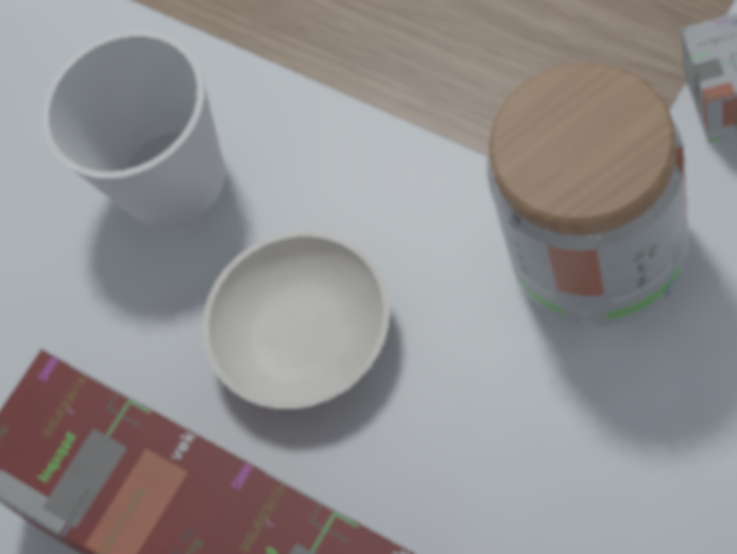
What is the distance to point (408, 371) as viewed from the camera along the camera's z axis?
0.748 meters

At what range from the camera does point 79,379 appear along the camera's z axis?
0.694 metres

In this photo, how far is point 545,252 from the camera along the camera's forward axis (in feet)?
2.198

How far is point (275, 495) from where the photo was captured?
0.652 meters

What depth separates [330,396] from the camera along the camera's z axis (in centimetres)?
72.6

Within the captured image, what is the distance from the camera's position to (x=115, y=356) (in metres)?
0.783

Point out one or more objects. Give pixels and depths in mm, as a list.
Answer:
- bowl (296, 320): 767 mm

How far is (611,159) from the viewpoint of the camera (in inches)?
25.58

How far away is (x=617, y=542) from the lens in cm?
69.4
